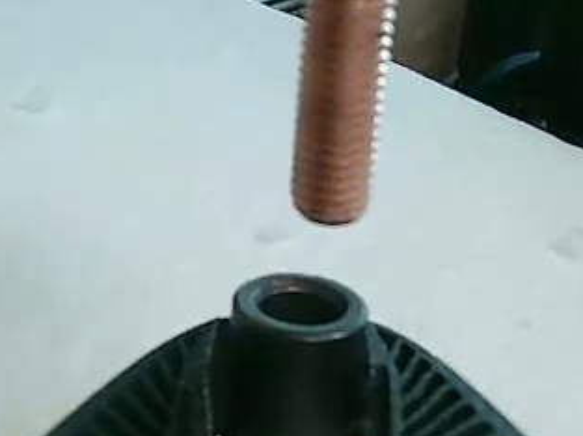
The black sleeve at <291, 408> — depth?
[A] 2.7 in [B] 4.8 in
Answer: [B]
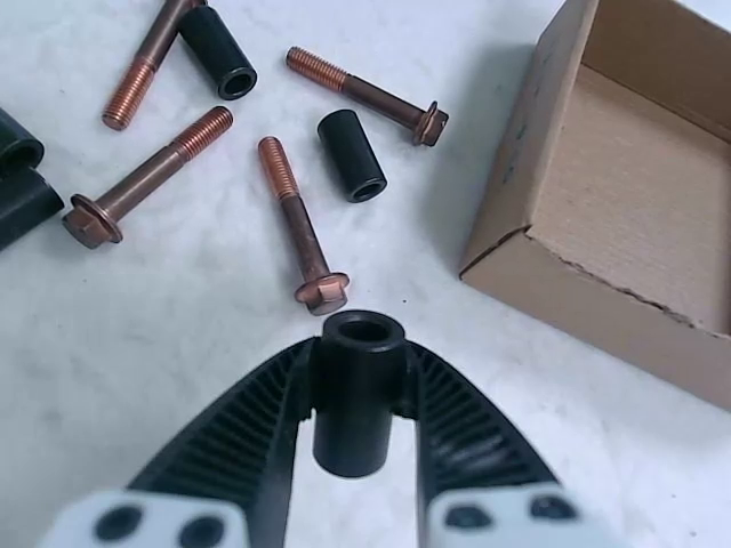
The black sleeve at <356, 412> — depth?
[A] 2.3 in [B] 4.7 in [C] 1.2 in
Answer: [B]
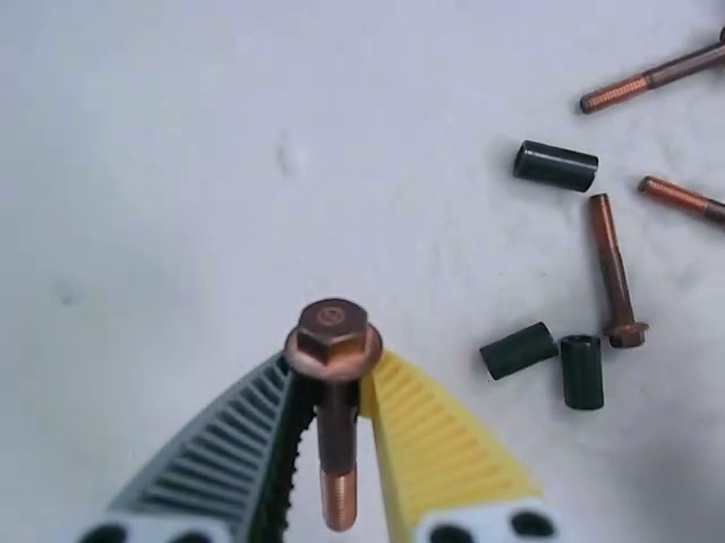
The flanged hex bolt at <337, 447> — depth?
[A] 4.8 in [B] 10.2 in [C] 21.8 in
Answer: [A]
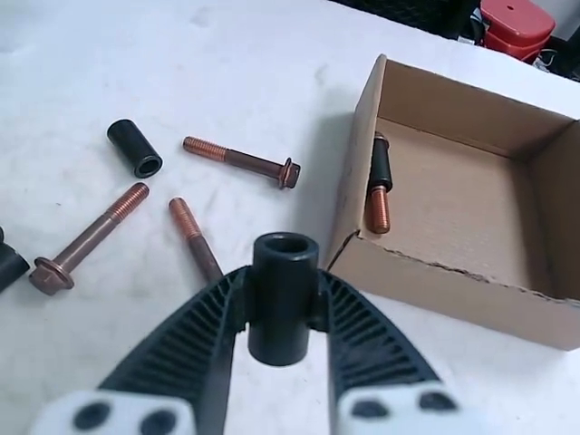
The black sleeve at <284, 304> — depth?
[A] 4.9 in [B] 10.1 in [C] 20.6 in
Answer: [A]
